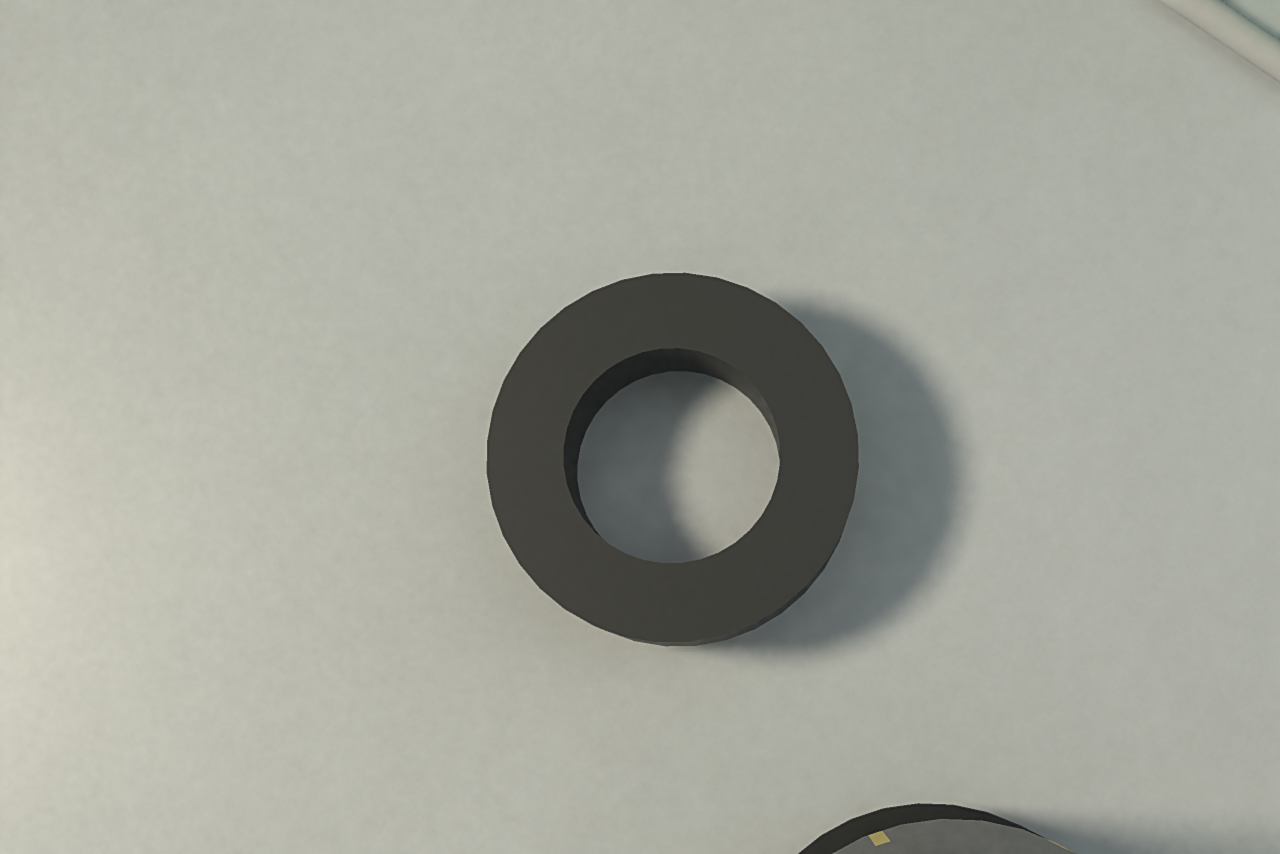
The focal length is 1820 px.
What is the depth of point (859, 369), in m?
0.29
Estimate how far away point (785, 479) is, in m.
0.27
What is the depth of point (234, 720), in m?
0.28
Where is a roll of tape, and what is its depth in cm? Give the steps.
Location: (628, 352)
Opposite edges: (613, 633), (730, 282)
Size in pixels = sqrt((730 - 613)**2 + (633 - 282)**2) = 370 px
Real size ~ 5.5 cm
Distance from the camera = focal length * real size / size in pixels = 1820 * 5.5 / 370 = 27.1 cm
